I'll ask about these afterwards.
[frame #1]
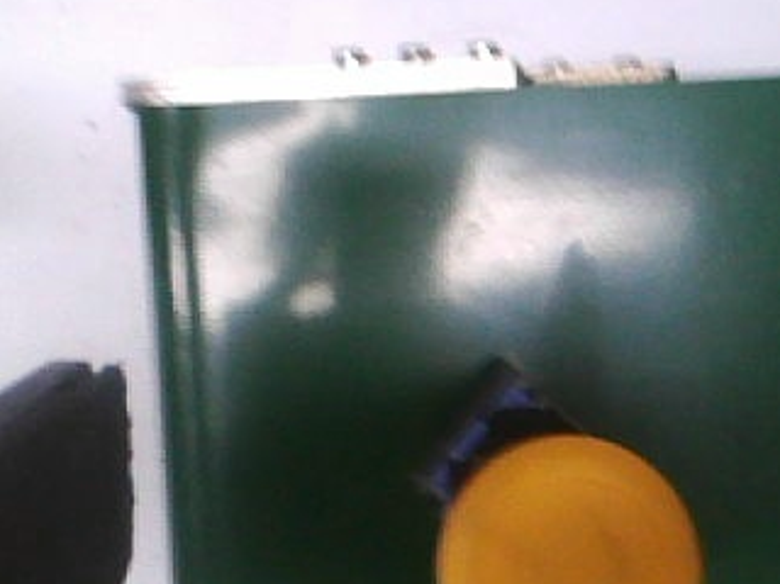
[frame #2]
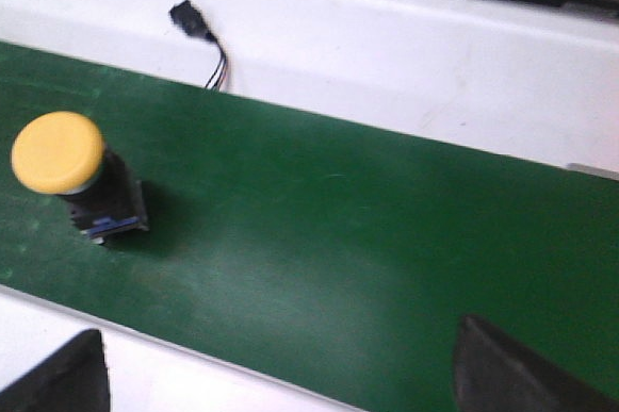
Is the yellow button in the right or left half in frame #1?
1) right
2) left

1

